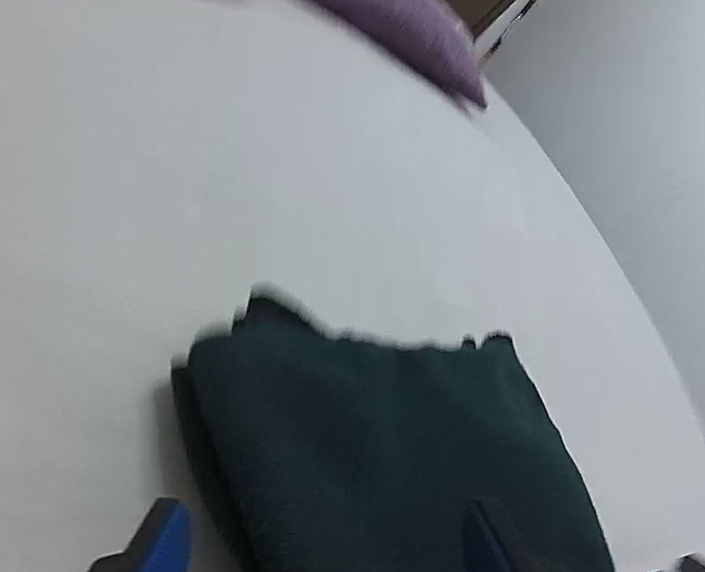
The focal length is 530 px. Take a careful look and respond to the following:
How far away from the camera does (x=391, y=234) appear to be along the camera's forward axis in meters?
0.480

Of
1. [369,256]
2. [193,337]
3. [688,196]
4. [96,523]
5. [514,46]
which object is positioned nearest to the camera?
[96,523]

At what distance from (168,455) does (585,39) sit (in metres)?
2.758

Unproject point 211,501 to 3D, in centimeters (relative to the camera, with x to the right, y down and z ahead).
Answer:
(-5.9, 8.8, 20.1)

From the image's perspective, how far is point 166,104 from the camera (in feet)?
1.276

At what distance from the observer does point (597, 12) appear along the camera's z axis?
7.372 ft

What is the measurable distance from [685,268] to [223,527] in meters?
1.792

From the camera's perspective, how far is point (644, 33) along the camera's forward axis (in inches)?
76.88

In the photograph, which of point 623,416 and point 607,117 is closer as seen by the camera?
point 623,416

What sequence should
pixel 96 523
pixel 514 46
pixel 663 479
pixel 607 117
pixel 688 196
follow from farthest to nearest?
pixel 514 46
pixel 607 117
pixel 688 196
pixel 663 479
pixel 96 523

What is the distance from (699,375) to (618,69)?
4.638 feet

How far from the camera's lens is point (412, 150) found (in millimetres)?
667

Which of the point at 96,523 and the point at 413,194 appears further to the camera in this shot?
the point at 413,194

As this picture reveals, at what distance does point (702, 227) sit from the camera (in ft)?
4.984

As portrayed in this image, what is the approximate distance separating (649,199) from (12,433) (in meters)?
2.039

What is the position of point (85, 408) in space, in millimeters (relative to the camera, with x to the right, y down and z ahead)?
(-112, 49, 199)

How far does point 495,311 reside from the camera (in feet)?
1.707

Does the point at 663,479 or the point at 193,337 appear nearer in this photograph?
the point at 193,337

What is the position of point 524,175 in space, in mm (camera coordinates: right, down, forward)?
(333, -221, 981)

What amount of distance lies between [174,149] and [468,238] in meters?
0.355

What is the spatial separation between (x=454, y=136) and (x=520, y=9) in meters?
2.556

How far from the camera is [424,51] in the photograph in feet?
3.005

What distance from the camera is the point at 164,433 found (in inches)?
8.48
